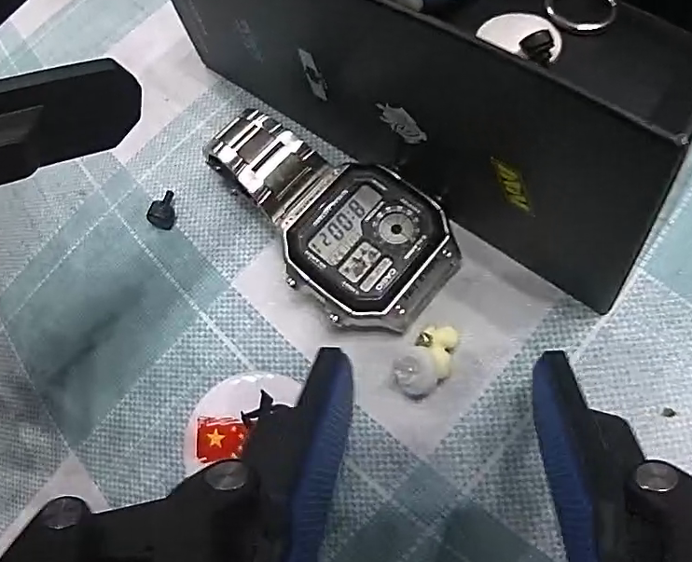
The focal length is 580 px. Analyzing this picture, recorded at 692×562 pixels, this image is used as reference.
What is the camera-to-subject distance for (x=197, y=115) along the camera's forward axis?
0.647ft

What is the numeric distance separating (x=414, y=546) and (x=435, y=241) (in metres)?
0.075

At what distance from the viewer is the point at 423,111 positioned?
0.394 ft

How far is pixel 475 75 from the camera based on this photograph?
97 millimetres

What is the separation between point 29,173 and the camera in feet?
0.297

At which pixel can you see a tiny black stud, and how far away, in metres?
(162, 212), 0.174 metres

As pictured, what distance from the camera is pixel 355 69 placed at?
0.127m

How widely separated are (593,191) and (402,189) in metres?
0.058

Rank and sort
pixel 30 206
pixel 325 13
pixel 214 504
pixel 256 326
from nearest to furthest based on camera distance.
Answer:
pixel 214 504 → pixel 325 13 → pixel 256 326 → pixel 30 206

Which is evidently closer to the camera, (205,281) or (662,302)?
(662,302)

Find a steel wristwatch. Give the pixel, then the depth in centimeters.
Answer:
[367, 242], 14.4 centimeters

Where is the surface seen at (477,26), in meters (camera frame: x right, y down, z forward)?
(0.045, -0.089, 0.184)

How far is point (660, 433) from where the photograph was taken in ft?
0.396

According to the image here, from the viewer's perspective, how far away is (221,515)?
72 mm

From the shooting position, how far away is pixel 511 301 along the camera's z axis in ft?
0.472

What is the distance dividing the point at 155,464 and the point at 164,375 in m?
0.026

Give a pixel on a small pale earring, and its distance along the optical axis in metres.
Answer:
(422, 363), 0.136 metres

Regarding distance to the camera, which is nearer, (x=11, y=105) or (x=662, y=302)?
(x=11, y=105)

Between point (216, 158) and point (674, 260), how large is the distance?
13.4 centimetres

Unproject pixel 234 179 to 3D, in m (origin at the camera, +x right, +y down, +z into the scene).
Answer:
(-0.033, -0.029, 0.164)

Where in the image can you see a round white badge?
(233, 427)
